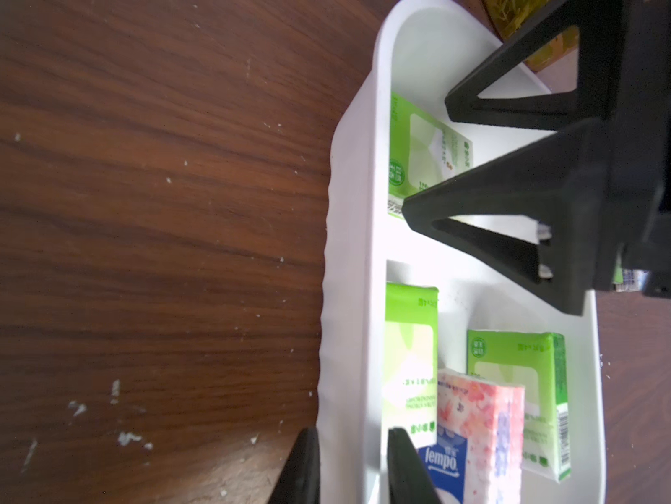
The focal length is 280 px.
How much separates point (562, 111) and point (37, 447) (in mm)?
247

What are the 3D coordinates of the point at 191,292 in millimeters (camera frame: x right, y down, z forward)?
(-59, 17, 122)

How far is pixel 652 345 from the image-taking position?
0.396 metres

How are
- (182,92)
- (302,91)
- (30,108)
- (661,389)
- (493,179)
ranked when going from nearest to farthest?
(493,179) → (30,108) → (182,92) → (302,91) → (661,389)

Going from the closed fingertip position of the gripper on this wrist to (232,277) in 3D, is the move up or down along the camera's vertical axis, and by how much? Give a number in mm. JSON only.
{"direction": "up", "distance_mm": 46}

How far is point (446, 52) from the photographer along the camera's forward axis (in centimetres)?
14.2

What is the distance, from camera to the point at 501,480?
4.52 inches

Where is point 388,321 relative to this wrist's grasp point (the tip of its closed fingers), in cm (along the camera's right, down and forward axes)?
(1.6, -2.7, 3.5)

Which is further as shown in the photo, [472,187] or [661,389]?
[661,389]

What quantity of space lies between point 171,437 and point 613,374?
0.461m

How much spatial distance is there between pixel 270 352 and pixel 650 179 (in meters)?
0.137

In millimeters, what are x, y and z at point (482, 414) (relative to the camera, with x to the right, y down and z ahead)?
(69, 71, 120)

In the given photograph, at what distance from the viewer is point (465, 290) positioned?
0.193 meters

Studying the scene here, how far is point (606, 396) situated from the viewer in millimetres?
294

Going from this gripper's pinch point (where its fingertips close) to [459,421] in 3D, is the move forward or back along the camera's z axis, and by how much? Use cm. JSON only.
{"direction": "forward", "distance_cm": 3.8}

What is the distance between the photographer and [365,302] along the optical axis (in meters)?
0.087

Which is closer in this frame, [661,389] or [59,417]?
[59,417]

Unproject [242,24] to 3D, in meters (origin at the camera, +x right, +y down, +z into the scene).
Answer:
(-0.044, -0.103, 0.151)

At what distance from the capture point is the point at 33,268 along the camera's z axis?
0.103m

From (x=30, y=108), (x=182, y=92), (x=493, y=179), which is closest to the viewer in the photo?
(x=493, y=179)

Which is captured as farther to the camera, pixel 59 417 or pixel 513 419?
pixel 513 419

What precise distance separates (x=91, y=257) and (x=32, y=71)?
0.062 meters

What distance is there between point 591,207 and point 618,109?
25 mm

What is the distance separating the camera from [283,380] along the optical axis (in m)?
0.132

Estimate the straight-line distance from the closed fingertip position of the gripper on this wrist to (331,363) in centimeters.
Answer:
3.3

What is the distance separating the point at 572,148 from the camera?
0.227 feet

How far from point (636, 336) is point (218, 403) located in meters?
0.549
